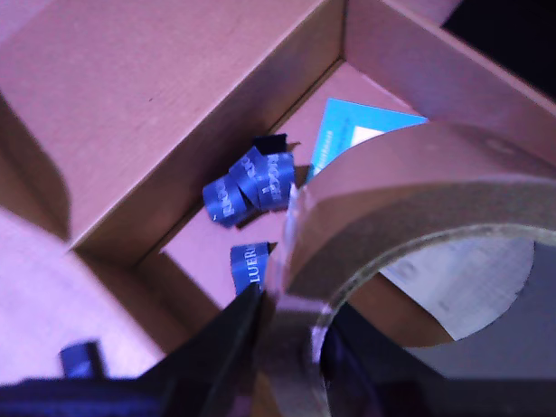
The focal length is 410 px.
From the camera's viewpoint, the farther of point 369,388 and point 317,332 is point 317,332.
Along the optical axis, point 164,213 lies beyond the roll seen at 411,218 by 0.147 m.
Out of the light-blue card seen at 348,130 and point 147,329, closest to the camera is point 147,329.
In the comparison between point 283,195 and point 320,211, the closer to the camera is point 320,211.
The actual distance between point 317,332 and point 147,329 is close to 0.109 m.
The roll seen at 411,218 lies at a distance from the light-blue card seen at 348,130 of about 0.179 m.
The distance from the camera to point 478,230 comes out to 0.094 m.
